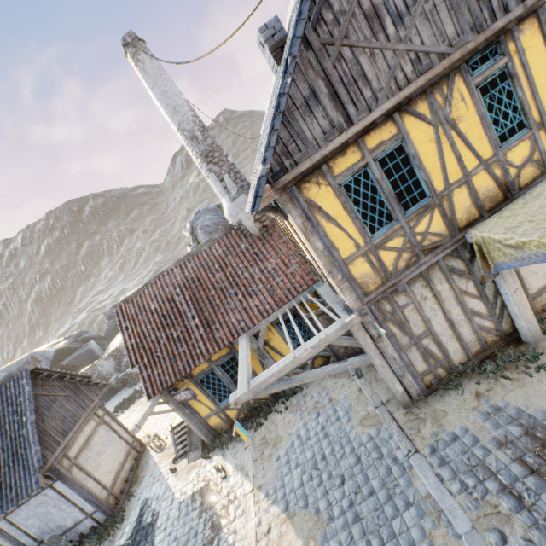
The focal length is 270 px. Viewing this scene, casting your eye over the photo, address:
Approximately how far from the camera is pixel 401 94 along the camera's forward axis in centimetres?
459

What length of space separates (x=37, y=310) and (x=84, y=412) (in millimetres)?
88507

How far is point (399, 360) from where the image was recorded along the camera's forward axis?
243 inches

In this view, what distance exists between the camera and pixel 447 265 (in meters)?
5.76

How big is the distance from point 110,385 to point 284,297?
32.4 ft

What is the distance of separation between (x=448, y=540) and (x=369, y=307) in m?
3.88

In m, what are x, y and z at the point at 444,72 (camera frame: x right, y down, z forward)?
(3.04, -3.56, 4.83)

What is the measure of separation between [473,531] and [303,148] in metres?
6.71

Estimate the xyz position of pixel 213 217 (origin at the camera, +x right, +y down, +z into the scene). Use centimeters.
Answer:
(-377, -355, 1734)

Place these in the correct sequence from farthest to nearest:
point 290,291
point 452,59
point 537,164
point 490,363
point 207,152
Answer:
point 207,152 > point 290,291 > point 490,363 > point 537,164 > point 452,59

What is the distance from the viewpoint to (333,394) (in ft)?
27.1

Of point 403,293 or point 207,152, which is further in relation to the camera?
point 207,152

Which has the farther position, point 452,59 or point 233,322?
point 233,322

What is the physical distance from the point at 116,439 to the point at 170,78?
45.5 ft

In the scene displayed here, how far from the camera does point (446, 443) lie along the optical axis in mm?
5469

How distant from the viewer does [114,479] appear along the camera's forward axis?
10336mm

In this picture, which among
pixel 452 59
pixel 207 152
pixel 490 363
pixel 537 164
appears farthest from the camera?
pixel 207 152

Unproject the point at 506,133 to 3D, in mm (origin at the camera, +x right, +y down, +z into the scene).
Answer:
(4490, -2684, 5254)

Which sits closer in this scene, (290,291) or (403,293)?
(403,293)

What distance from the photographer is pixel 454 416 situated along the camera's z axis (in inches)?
228

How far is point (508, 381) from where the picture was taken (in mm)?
5719

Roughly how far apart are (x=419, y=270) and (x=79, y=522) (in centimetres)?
1364

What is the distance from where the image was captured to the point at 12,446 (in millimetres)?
8711
